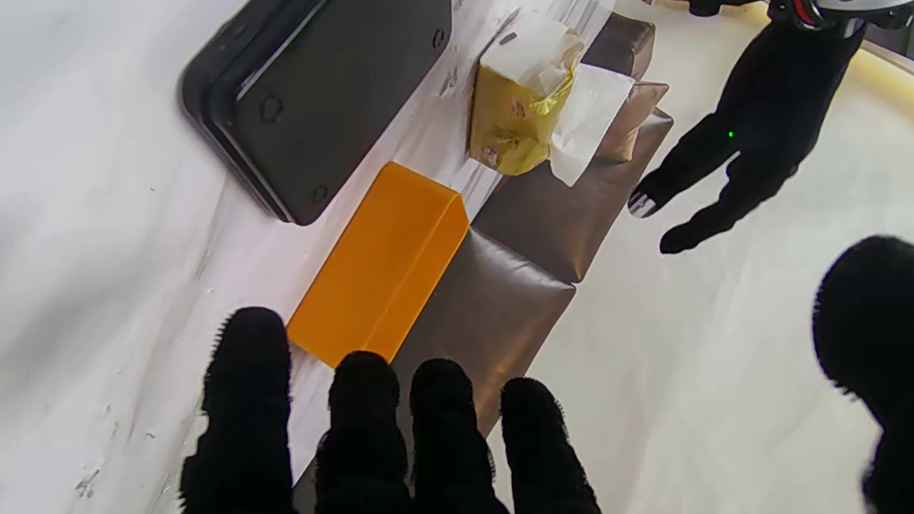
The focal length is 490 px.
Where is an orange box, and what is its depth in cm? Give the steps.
Position in the image: (407, 230)
Opposite edges: (327, 363), (435, 182)
Apparent size = √((435 - 327)² + (363 - 182)²) = 211 px
Actual size ≈ 15.3 cm
Depth = focal length × actual size / apparent size = 490 × 15.3 / 211 = 35.5 cm
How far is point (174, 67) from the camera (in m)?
0.172
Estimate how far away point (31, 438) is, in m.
0.198
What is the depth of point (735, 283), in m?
0.757
